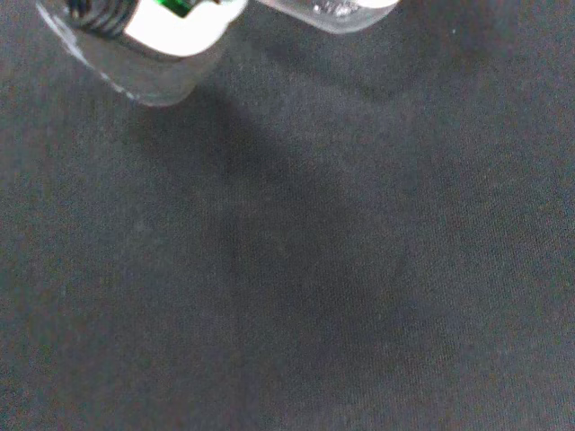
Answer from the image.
What's the camera's distance to the spot at pixel (340,101)? I need it in meters. Roughly is fine.
Answer:
0.15 m
The spot at pixel (517,298) closer than 0.09 m to the lens?
Answer:
no
How far away does the spot at pixel (90,154) sit from the point where this was shot? I need it in meters. Roughly is fine.
Answer:
0.14 m
how far is the spot at pixel (322,67) from the spot at pixel (340,101) in real life
I need it in meters. Roughly is fine.
Answer:
0.01 m
depth from camera for the spot at pixel (247,55)
I need it in meters. Roughly is fine.
Answer:
0.15 m
what depth is the spot at pixel (28,77) at
I need it in meters. Roughly is fine.
Answer:
0.14 m
Say the depth of the spot at pixel (322,67). I need it in meters. Roughly is fine.
Answer:
0.16 m
